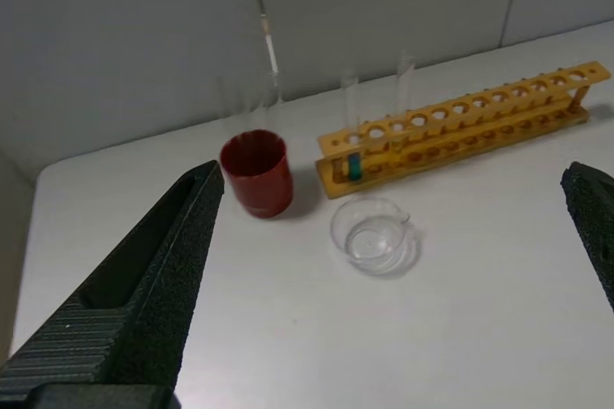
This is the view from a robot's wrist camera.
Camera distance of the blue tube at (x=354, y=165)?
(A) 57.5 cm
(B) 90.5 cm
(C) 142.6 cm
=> A
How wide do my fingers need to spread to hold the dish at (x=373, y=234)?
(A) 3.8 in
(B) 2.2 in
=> A
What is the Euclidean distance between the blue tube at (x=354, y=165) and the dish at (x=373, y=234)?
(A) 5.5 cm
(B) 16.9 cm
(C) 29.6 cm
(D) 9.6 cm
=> D
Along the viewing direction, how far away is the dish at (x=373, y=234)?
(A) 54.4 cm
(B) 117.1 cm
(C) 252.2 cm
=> A
